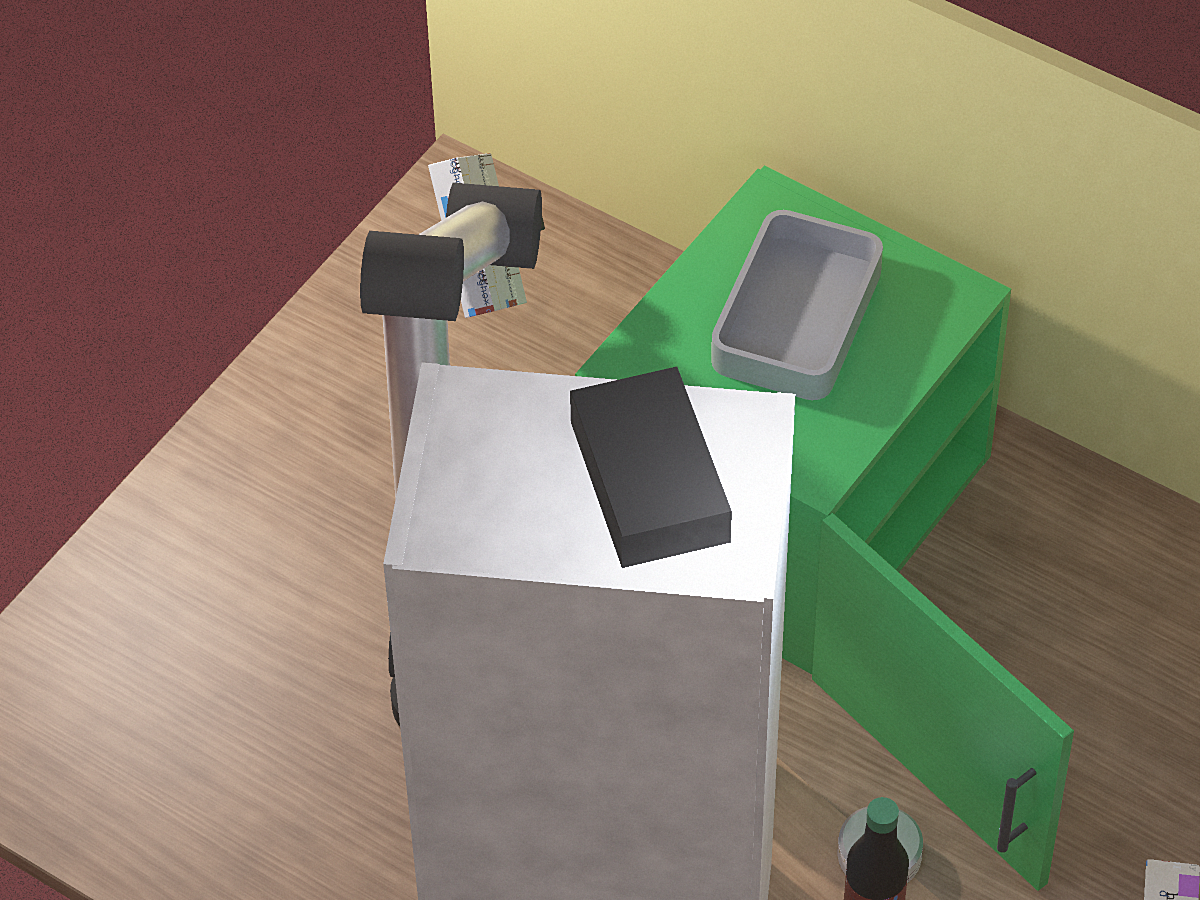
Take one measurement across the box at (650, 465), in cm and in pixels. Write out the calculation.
Actual span: about 9.9 cm
Edges: (593, 486), (707, 446)
Apparent span = sqrt((707 - 593)^2 + (486 - 446)^2) = 121 px
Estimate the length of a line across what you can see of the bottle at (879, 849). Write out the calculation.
Actual span: about 5.3 cm
Edges: (851, 847), (905, 851)
Apparent span = sqrt((905 - 851)^2 + (851 - 847)^2) = 54 px
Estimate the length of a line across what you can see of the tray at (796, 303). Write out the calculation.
Actual span: about 13.8 cm
Edges: (737, 278), (856, 329)
Apparent span = sqrt((856 - 737)^2 + (329 - 278)^2) = 129 px
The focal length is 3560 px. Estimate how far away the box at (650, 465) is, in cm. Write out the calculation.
Depth = focal length * actual span / apparent span = 3560 * 9.9 / 121 = 291.3 cm
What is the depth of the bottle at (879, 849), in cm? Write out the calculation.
Depth = focal length * actual span / apparent span = 3560 * 5.3 / 54 = 349.4 cm
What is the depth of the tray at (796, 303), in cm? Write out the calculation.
Depth = focal length * actual span / apparent span = 3560 * 13.8 / 129 = 380.8 cm
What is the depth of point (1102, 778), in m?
3.661
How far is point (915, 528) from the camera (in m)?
3.840
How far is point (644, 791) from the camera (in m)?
3.118
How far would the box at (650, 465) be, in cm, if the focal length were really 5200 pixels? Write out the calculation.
Depth = focal length * actual span / apparent span = 5200 * 9.9 / 121 = 425.5 cm
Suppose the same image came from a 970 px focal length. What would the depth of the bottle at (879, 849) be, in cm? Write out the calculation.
Depth = focal length * actual span / apparent span = 970 * 5.3 / 54 = 95.2 cm
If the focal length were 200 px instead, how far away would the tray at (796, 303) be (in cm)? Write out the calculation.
Depth = focal length * actual span / apparent span = 200 * 13.8 / 129 = 21.4 cm
